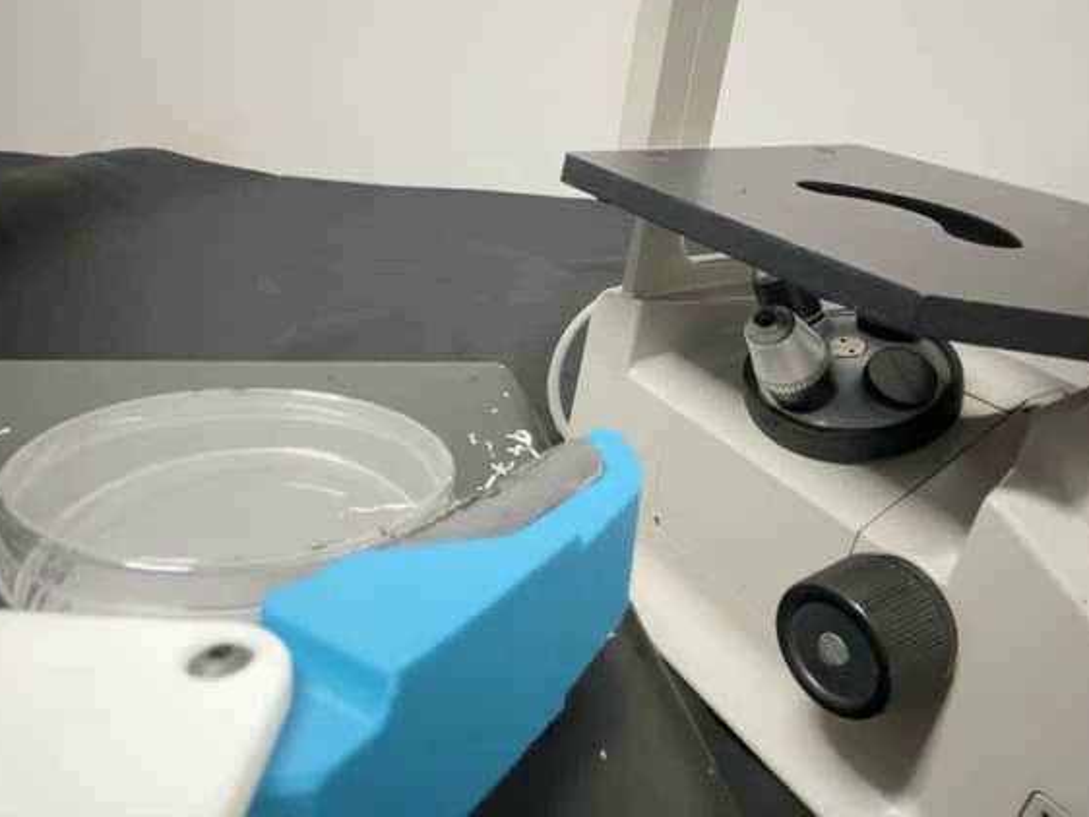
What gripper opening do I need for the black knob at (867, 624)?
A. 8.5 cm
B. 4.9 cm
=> B. 4.9 cm
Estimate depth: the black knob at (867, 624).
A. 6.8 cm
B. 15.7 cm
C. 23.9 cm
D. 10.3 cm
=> C. 23.9 cm
